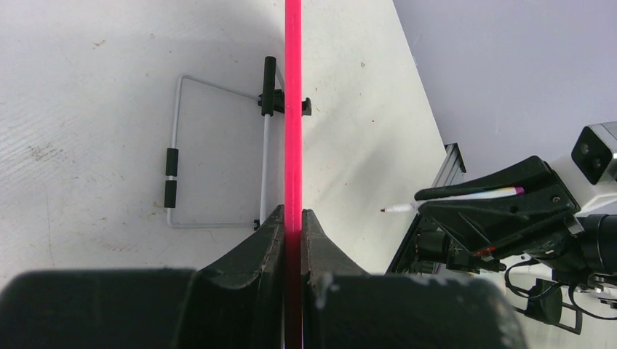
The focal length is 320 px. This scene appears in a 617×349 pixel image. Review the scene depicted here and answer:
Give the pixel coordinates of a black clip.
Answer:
(279,102)

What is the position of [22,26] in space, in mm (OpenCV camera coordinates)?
(-210, -113, 231)

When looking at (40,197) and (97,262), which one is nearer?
(40,197)

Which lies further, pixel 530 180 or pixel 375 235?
pixel 375 235

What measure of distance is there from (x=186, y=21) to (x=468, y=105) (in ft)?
2.048

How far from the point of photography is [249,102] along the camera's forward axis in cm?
37.0

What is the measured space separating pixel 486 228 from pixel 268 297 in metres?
0.292

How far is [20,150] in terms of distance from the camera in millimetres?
228

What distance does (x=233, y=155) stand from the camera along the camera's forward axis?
35.2 centimetres

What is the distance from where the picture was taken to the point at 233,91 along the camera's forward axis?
0.352 m

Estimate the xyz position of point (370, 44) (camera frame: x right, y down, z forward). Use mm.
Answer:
(113, -236, 552)

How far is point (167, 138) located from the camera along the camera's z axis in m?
0.302

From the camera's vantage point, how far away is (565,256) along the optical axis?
0.323 m

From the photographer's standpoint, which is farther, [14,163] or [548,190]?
[548,190]

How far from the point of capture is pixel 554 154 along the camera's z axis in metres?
0.670

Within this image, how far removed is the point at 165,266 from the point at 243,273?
25.8 centimetres

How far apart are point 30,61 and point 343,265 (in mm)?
286

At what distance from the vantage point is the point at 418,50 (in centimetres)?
68.9
